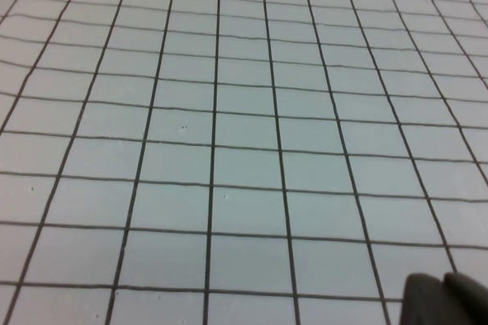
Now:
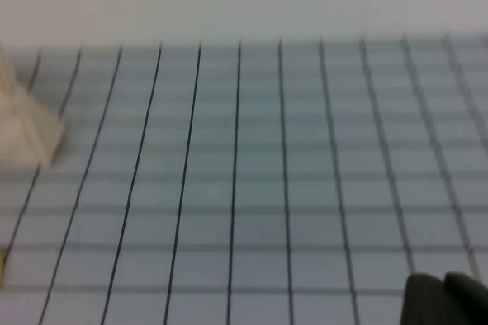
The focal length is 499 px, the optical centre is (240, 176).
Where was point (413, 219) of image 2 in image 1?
[352, 126]
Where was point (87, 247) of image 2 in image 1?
out of view
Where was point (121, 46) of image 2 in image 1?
out of view
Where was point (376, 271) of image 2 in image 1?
[312, 167]
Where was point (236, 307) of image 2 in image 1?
[145, 188]
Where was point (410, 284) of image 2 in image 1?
on the gripper
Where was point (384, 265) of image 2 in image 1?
[321, 162]
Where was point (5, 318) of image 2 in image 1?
out of view
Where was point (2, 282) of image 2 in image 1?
out of view
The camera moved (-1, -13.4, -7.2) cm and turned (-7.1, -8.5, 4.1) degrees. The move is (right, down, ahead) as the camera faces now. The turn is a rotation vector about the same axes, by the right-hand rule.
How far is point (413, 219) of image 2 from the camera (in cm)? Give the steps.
Same point in image 1: (352, 126)
Lens distortion: small
Without the rotation = (352, 126) rotated by (7.1, 8.5, -4.1) degrees = (430, 47)
Disparity in y = 47 - 219 = -172 px
Pixels from centre = 47 - 176 = -129 px
Depth = (focal length · move down - pixels from centre · move ahead) / disparity = (499 · (-13.4) - (-129) · (-7.2)) / (-172) = (-6686.6 - 928.8) / (-172) = -7615.4 / (-172) = 44.3 cm
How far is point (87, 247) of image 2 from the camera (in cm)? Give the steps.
Same point in image 1: out of view, so can't triangulate
Estimated depth ≈ 44.2 cm
